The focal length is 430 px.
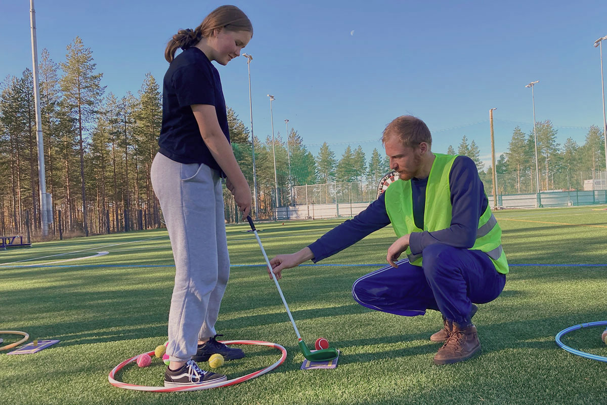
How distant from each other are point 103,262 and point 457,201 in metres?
8.61

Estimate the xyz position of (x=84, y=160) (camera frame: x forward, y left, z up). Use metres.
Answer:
(37.16, 18.78, 3.62)

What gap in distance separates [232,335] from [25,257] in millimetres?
11600

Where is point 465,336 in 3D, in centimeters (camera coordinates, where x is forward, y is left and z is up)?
(237, -88, -73)

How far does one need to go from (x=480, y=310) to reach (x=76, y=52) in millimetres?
37581

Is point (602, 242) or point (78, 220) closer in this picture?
point (602, 242)

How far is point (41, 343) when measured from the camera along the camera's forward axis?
3129 millimetres

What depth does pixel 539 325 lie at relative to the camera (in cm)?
286

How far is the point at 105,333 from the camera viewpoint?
3.34 metres

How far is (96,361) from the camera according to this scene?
8.75 feet

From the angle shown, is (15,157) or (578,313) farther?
(15,157)

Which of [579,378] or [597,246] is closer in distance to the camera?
[579,378]

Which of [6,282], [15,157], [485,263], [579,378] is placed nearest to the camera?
[579,378]

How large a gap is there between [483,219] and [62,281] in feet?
20.4

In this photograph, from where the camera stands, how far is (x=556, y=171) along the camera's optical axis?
53000mm

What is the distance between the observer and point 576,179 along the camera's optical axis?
154ft

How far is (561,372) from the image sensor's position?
6.71ft

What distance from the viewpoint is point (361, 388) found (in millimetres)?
2012

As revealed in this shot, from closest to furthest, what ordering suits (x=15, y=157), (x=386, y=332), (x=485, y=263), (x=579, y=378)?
(x=579, y=378) → (x=485, y=263) → (x=386, y=332) → (x=15, y=157)

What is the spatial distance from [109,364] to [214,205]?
1.19 m

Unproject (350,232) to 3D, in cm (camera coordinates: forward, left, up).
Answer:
(276, -30, -19)

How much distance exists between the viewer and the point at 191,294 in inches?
89.8

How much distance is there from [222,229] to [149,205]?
143 ft
